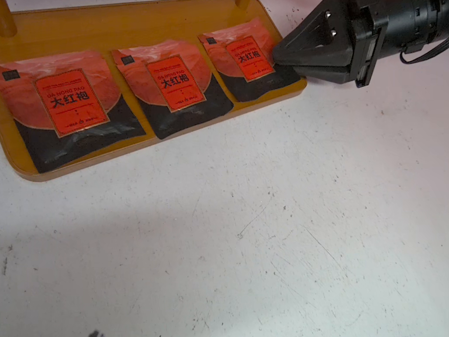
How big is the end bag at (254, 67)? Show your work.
Physical size ≈ 8.2 cm
Opposite edges: (232, 27), (268, 92)
Apparent size = √((268 - 232)² + (92 - 27)²) = 74 px
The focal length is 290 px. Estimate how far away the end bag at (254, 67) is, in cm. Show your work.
Distance = focal length × physical size / apparent size = 290 × 8.2 / 74 = 32.1 cm
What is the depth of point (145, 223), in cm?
22.9
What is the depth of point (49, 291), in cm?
19.1
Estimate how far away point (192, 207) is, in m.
0.249
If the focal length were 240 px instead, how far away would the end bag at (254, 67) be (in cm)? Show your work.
Distance = focal length × physical size / apparent size = 240 × 8.2 / 74 = 26.6 cm
